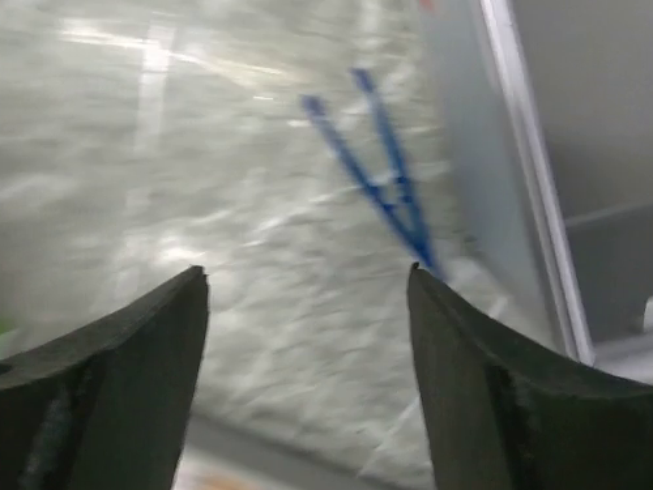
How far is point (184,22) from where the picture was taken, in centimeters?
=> 22.3 centimeters
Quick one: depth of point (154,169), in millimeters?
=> 239 millimeters
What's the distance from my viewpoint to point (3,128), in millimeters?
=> 239 millimeters
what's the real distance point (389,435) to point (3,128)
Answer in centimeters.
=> 24.1 centimeters
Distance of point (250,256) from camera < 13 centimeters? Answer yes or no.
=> no
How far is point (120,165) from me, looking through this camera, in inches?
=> 9.4 inches
